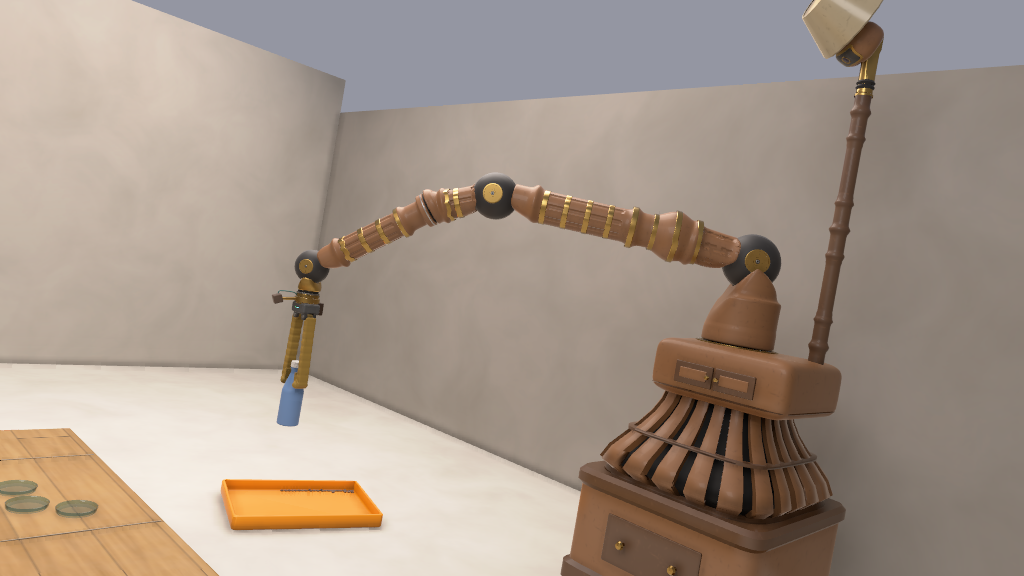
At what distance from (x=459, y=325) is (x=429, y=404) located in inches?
16.97

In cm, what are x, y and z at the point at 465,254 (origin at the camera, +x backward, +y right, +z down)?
(-338.7, -22.4, -16.1)

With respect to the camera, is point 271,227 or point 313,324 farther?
point 271,227

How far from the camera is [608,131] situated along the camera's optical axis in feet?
9.42

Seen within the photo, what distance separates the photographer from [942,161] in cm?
203.0

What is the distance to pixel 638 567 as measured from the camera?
5.532ft

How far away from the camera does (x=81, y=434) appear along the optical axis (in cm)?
243.7

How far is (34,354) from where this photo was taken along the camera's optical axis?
332.4 cm

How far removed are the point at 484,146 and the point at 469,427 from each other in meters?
1.33

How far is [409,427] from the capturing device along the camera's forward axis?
334.9cm

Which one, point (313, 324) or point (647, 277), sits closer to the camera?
point (313, 324)

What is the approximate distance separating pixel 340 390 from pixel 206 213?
3.955 feet

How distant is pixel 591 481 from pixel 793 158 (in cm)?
129.3

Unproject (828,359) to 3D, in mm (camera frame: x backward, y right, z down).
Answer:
(-2188, 985, 223)

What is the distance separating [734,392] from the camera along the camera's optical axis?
5.451 feet

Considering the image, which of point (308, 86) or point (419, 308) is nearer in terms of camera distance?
point (419, 308)

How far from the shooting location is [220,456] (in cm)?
245.7

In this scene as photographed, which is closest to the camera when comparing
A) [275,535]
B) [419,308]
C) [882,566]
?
[275,535]

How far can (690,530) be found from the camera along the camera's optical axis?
5.279 ft

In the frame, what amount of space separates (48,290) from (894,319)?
3.55 metres

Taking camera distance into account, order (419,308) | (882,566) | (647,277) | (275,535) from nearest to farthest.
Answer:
(275,535) → (882,566) → (647,277) → (419,308)

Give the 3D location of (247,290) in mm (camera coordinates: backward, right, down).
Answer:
(-4029, -1516, 14)

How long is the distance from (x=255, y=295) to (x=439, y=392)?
138.9cm
